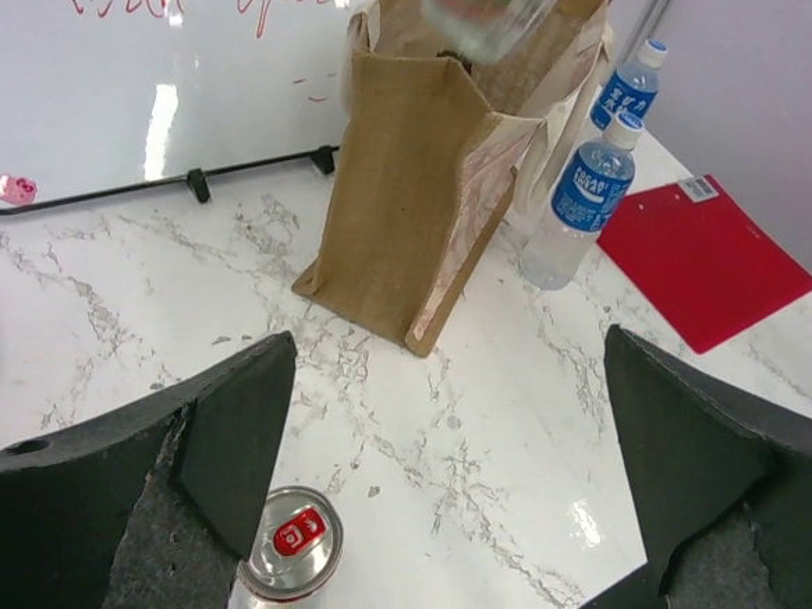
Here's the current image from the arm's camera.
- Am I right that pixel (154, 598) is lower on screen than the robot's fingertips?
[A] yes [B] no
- A
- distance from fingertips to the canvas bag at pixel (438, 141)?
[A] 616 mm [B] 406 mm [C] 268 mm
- C
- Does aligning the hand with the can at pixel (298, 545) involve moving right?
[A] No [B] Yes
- A
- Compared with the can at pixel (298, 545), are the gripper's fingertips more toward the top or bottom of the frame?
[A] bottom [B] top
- B
